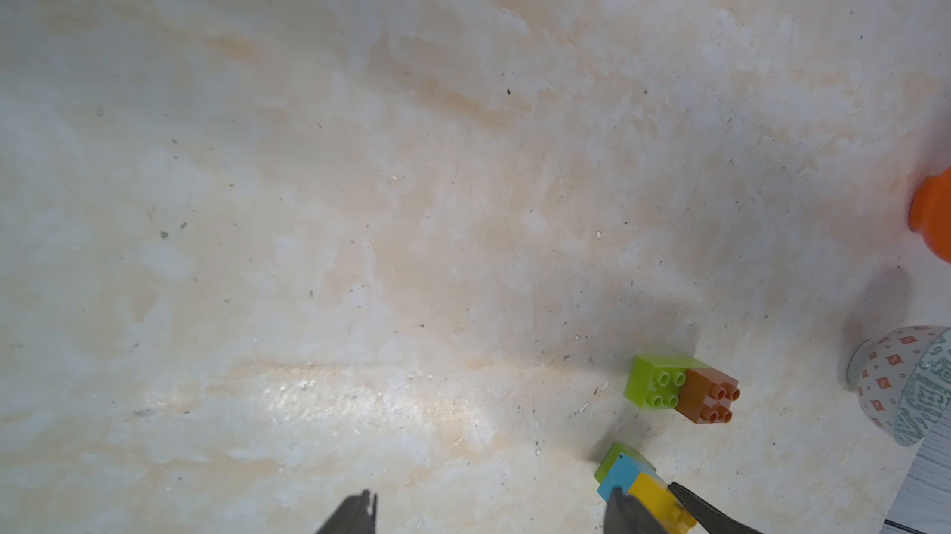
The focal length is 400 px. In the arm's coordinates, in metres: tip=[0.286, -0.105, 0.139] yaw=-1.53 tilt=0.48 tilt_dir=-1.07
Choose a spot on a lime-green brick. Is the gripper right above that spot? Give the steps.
Lime-green brick: at (654, 383)
Going straight down, the gripper lands at: (374, 321)
Error right in the image ≈ 0.182 m
Error up in the image ≈ -0.065 m
Image right, in the arm's axes = (cos(yaw), sin(yaw)) = (cos(-1.53), sin(-1.53)) = (0.041, -0.999)
Image up, in the arm's axes = (-sin(yaw), cos(yaw)) = (0.999, 0.041)
Move = error right × image right + error up × image up = 0.182 × (0.041, -0.999) + (-0.065) × (0.999, 0.041) = (-0.057, -0.184) m
New position = tip + move = (0.286, -0.105) + (-0.057, -0.184) = (0.229, -0.289) m
Length of the move = √((-0.057)² + (-0.184)²) = 0.193 m
Lined up (within 0.02 m)? 0.193 ≥ 0.02, so no
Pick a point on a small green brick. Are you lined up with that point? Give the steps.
Small green brick: at (618, 447)
Going straight down, the gripper lands at: (374, 321)
Error right in the image ≈ 0.169 m
Error up in the image ≈ -0.119 m
Image right, in the arm's axes = (cos(yaw), sin(yaw)) = (cos(-1.53), sin(-1.53)) = (0.041, -0.999)
Image up, in the arm's axes = (-sin(yaw), cos(yaw)) = (0.999, 0.041)
Move = error right × image right + error up × image up = 0.169 × (0.041, -0.999) + (-0.119) × (0.999, 0.041) = (-0.112, -0.174) m
New position = tip + move = (0.286, -0.105) + (-0.112, -0.174) = (0.174, -0.279) m
Length of the move = √((-0.112)² + (-0.174)²) = 0.207 m
Lined up (within 0.02 m)? 0.207 ≥ 0.02, so no
